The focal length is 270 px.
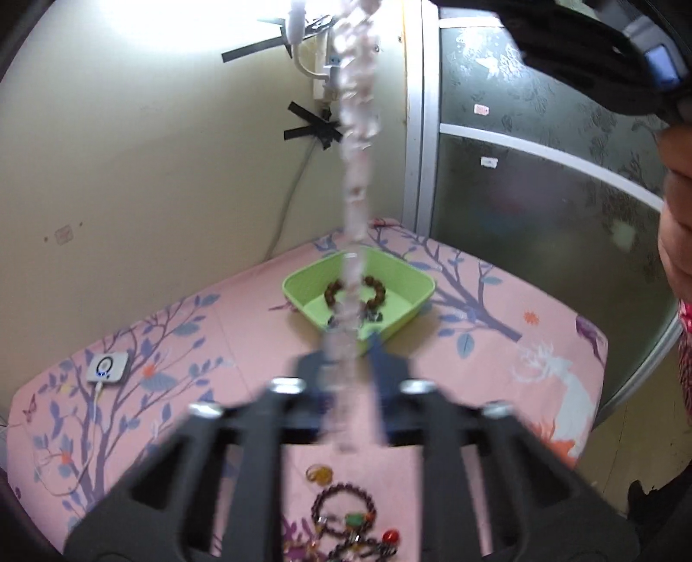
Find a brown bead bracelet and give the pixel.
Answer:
(381, 290)

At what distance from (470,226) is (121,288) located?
763mm

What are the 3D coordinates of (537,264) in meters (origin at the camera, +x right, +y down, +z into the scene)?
(0.444, -0.022, 0.514)

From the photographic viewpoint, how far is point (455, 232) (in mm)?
653

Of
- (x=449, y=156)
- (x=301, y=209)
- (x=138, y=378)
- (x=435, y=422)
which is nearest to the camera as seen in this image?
(x=435, y=422)

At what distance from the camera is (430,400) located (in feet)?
0.229

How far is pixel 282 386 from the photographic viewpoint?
7.6 cm

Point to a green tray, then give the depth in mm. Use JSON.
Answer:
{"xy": [415, 277], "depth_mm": 396}

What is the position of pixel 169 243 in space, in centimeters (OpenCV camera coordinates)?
(-30.0, -5.2, 37.1)

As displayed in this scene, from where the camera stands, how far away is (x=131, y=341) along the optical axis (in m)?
0.343

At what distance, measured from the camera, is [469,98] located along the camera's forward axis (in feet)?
1.478

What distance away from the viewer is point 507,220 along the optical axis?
1.735 feet

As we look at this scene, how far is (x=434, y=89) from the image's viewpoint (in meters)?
0.492

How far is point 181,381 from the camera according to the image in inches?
11.42

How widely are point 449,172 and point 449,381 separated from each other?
49.9 cm

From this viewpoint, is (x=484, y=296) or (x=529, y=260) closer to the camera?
(x=484, y=296)

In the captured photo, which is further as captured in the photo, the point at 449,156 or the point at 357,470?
the point at 449,156

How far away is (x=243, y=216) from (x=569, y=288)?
719mm

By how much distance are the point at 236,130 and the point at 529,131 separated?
555 millimetres
